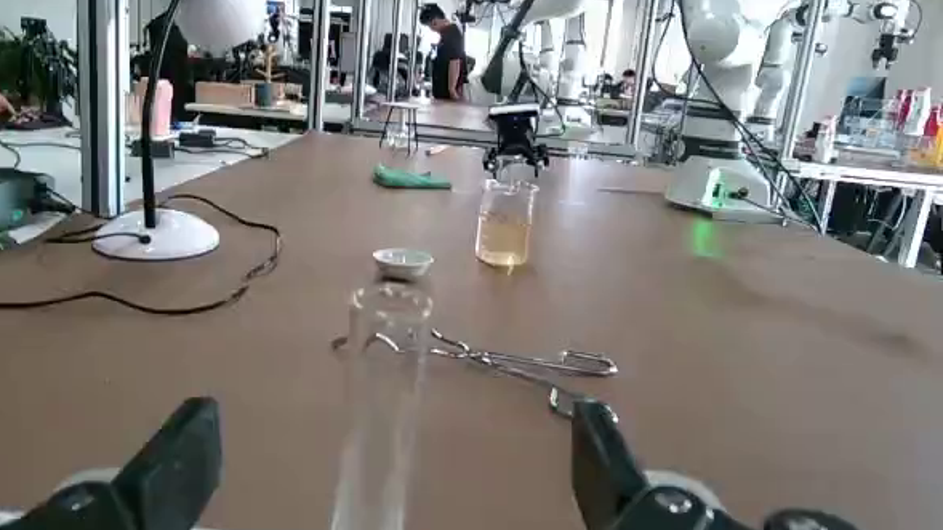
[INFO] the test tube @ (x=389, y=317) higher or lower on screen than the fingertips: higher
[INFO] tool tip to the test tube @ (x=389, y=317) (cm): 2.6
